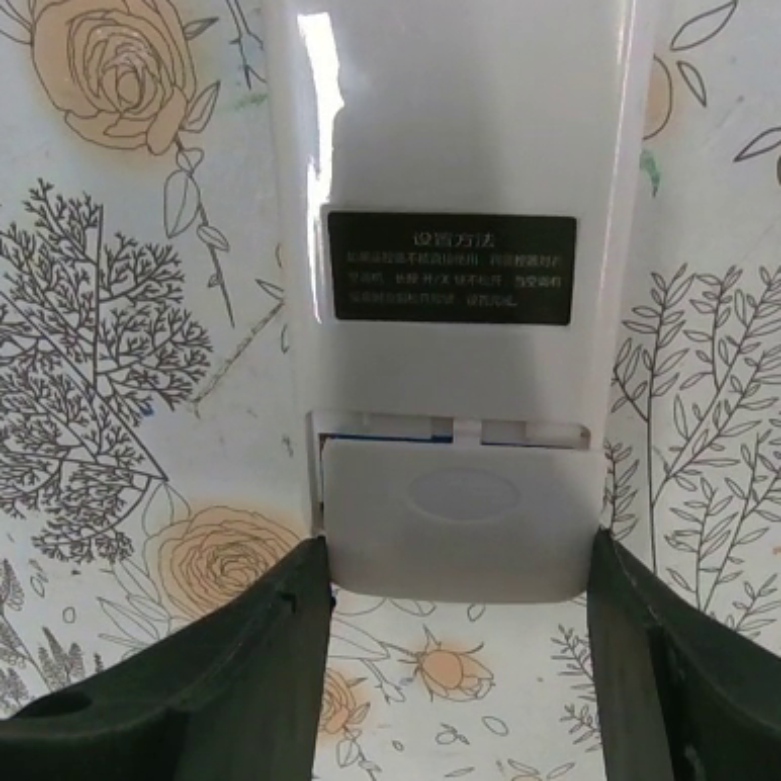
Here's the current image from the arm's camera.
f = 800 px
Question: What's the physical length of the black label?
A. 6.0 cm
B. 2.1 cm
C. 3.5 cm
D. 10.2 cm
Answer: C

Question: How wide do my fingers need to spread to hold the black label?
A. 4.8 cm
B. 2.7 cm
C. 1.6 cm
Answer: C

